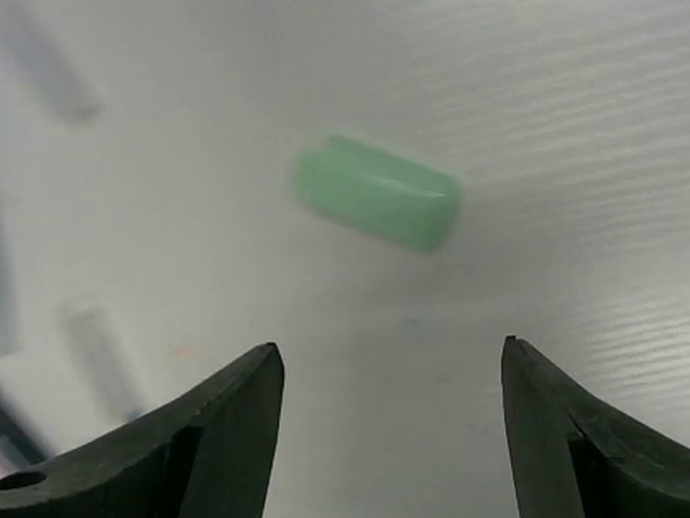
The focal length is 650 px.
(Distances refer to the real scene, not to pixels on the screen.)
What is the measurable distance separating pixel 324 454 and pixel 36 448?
0.111m

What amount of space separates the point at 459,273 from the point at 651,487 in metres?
0.139

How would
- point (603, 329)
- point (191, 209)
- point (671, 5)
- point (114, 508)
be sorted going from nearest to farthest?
point (114, 508) → point (671, 5) → point (603, 329) → point (191, 209)

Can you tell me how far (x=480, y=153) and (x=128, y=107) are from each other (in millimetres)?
110

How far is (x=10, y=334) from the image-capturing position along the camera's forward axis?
0.244m

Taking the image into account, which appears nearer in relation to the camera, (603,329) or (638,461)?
(638,461)

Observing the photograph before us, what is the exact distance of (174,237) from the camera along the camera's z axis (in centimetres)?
21.9

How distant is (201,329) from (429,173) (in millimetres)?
94

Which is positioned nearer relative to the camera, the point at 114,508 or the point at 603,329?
the point at 114,508

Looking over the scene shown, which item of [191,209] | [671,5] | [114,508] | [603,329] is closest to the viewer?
[114,508]

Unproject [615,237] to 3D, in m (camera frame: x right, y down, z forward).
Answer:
(0.080, -0.006, 0.186)

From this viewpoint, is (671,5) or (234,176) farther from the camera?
(234,176)

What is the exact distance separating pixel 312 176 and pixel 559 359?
96 millimetres

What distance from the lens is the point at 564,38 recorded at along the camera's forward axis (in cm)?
17.5

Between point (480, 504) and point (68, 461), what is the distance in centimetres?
16.7

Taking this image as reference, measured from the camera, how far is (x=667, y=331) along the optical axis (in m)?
0.189

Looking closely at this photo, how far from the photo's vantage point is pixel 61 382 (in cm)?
24.5

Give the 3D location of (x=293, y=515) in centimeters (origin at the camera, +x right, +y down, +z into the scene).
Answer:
(-1.9, 9.3, 23.8)

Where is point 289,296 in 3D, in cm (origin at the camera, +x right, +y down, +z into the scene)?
(-1.8, 1.2, 21.5)

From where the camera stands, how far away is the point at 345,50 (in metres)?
0.191

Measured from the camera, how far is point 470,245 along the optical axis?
197 mm

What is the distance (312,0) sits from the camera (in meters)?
0.189

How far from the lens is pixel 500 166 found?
0.188 m
